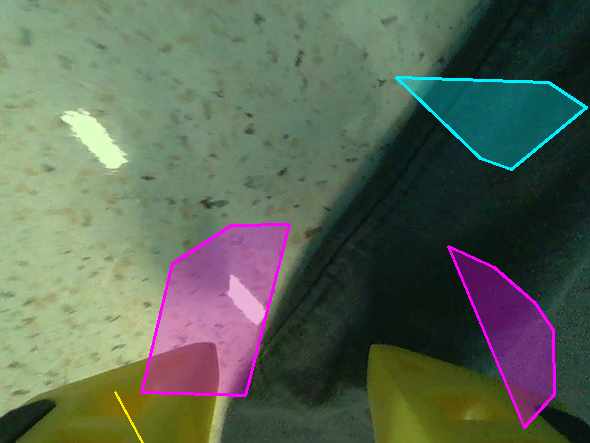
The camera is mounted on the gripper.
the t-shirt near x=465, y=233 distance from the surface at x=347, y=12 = 6.1cm
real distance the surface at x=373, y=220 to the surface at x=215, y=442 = 9.7cm
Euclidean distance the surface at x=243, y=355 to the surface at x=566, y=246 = 9.4cm
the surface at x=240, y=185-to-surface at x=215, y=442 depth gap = 3.9cm
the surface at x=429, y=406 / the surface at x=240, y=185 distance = 6.1cm
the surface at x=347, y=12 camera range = 7.9cm
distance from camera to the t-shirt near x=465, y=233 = 10.0cm
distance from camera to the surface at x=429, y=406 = 6.3cm
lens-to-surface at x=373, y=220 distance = 9.7cm
